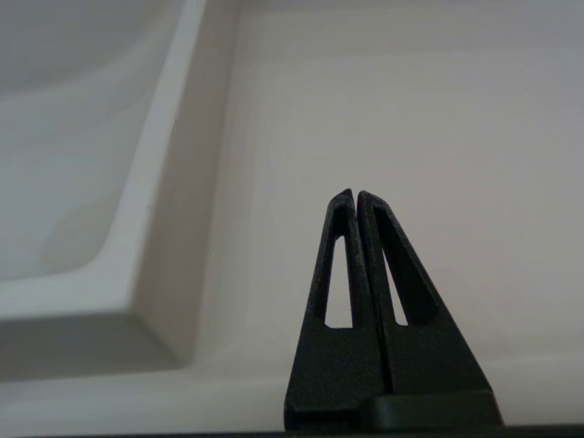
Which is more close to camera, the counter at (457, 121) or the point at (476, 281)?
The point at (476, 281)

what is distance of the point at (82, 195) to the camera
About 16.6 in

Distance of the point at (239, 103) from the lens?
About 18.3 in

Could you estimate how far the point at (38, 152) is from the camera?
About 18.7 in

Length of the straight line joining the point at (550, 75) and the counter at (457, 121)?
About 5.5 in

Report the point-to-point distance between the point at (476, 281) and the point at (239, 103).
About 12.8 in

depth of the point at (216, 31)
About 17.0 in

